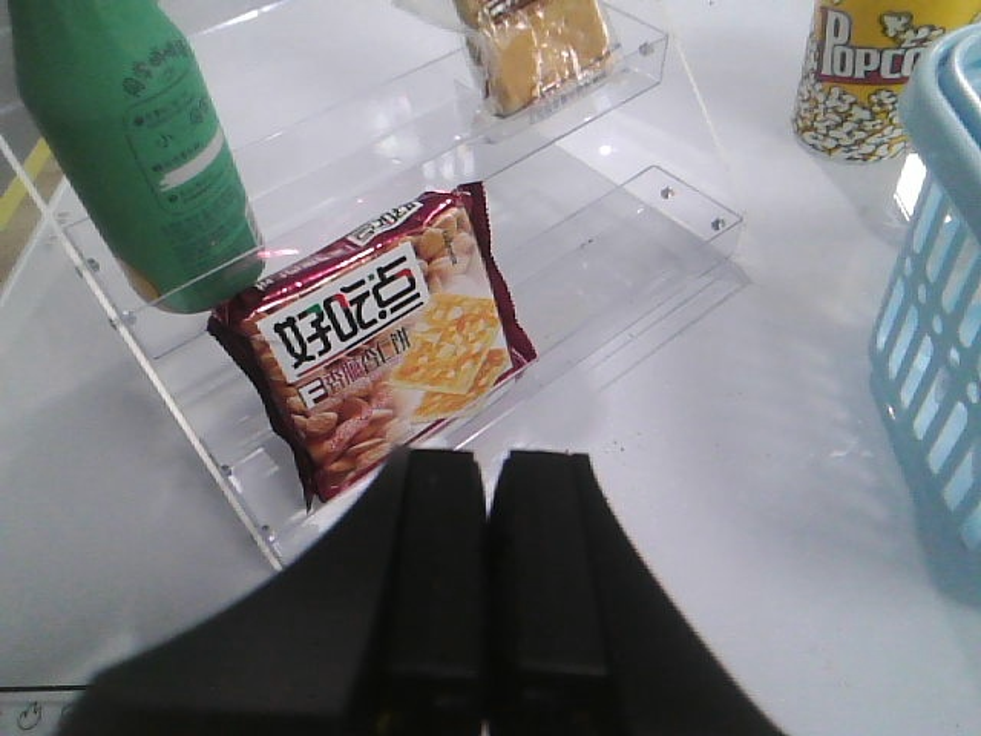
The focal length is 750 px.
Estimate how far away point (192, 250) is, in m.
0.33
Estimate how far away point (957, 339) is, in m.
0.33
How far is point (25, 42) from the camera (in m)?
0.27
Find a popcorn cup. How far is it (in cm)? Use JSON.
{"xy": [866, 45], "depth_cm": 49.4}
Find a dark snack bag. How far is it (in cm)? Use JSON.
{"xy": [379, 338], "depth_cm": 36.0}
